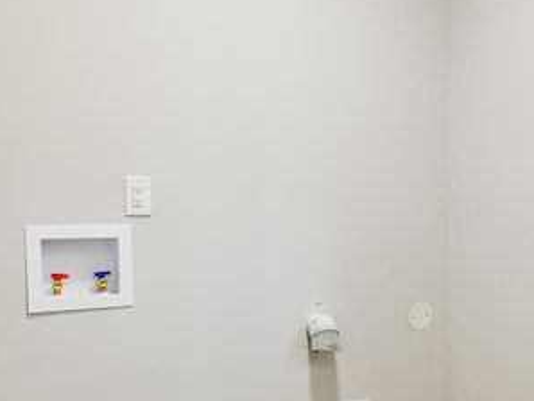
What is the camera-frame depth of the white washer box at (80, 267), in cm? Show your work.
Edge pixels: (25, 269), (133, 269)
Real size across the line of sight ≈ 32.3 cm
Size in pixels = 133 − 25 = 108 px
Focal length ≈ 550 px
Depth = focal length × real size ÷ size in pixels = 550 × 32.3 ÷ 108 = 164.5 cm
